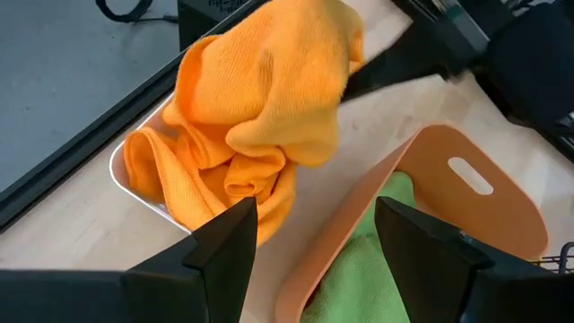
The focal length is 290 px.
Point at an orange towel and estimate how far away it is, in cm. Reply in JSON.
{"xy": [249, 112], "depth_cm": 17.6}
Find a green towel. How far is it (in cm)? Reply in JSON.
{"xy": [357, 297], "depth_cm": 26.8}
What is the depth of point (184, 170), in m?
0.23
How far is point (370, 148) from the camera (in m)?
0.41
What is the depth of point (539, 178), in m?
0.50
